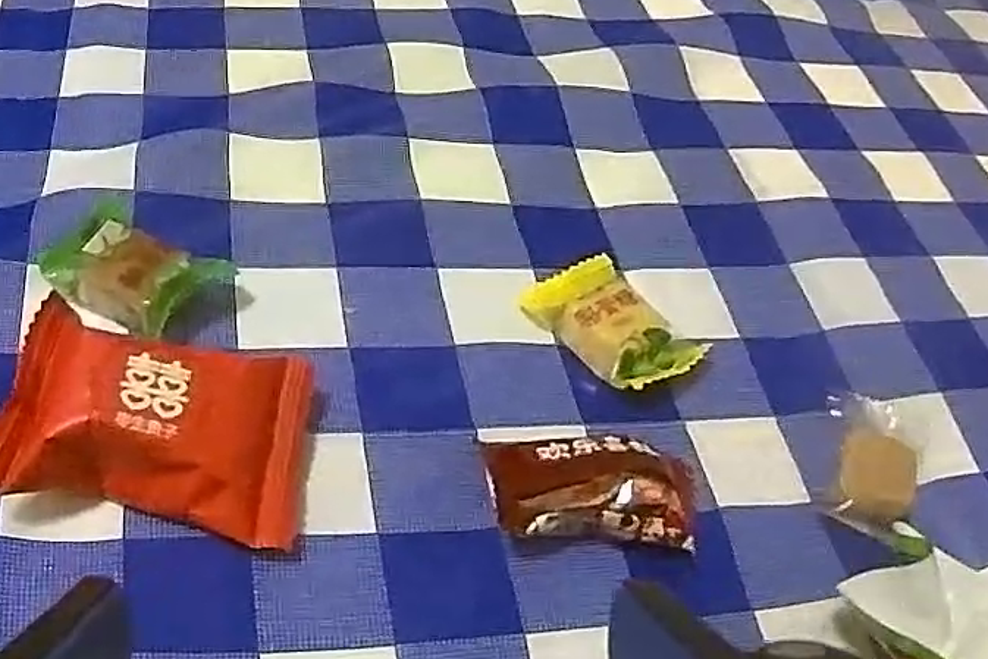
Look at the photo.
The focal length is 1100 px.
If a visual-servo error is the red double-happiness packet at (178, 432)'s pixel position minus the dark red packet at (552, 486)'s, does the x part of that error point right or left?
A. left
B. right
A
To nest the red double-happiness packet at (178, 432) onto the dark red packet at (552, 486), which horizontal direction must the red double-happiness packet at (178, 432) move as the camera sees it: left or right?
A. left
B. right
B
